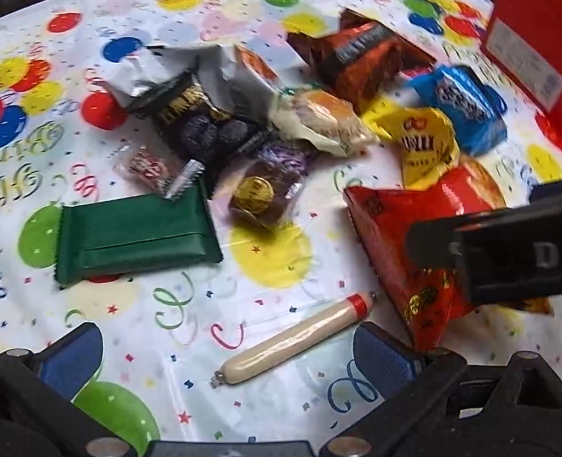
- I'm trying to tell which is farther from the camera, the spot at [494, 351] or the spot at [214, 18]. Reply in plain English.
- The spot at [214, 18].
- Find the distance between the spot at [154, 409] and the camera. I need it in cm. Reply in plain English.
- Roughly 16.8 cm from the viewpoint.
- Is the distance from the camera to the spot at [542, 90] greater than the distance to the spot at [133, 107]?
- Yes.
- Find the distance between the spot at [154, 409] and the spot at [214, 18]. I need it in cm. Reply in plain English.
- Best guess: 34.7 cm.
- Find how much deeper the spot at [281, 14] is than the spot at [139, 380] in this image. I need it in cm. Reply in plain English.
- Roughly 19.8 cm farther from the camera.
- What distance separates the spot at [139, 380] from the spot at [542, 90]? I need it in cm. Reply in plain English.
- Close to 40.2 cm.
